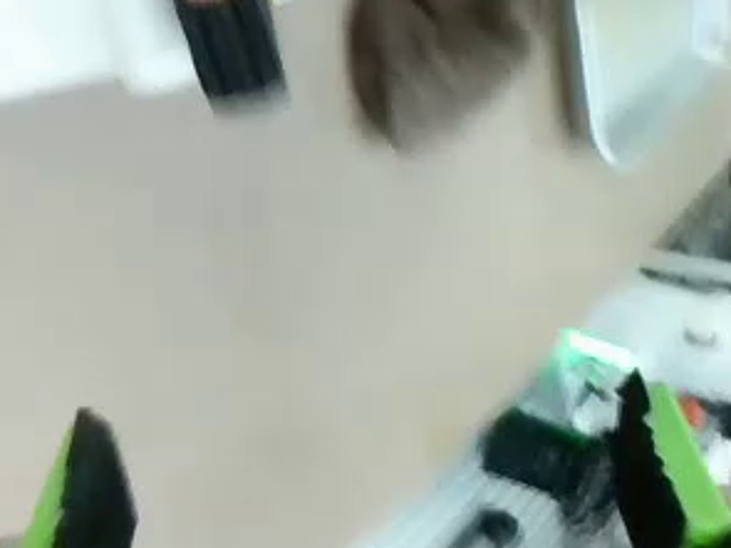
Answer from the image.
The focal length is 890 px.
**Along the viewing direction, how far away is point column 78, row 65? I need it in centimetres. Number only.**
28.1

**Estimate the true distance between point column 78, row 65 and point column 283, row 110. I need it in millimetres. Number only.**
164

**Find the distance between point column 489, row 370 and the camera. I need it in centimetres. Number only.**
63.4

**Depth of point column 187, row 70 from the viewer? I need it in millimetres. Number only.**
271

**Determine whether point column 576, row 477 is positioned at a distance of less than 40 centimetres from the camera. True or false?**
false

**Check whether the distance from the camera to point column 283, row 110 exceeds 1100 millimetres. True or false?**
false

